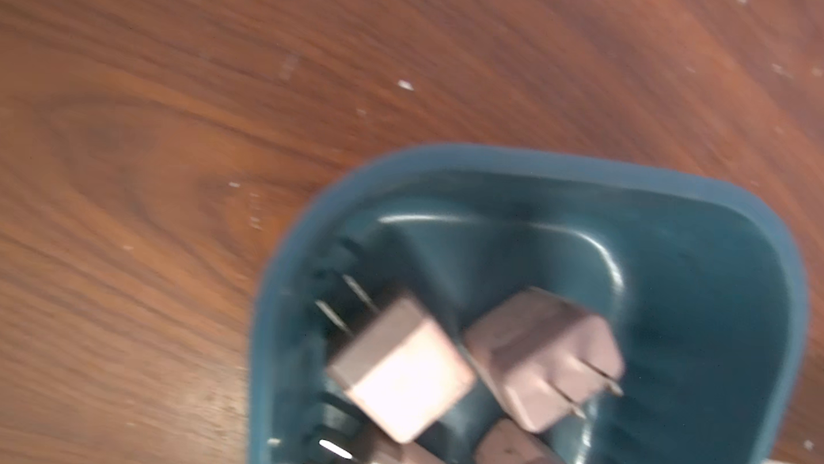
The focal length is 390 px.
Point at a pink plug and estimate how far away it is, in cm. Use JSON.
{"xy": [545, 351], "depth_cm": 12.5}
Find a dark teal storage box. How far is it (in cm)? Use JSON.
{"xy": [663, 248], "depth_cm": 14.5}
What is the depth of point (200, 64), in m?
0.131
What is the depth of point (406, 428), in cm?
14.5
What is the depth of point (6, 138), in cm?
12.7
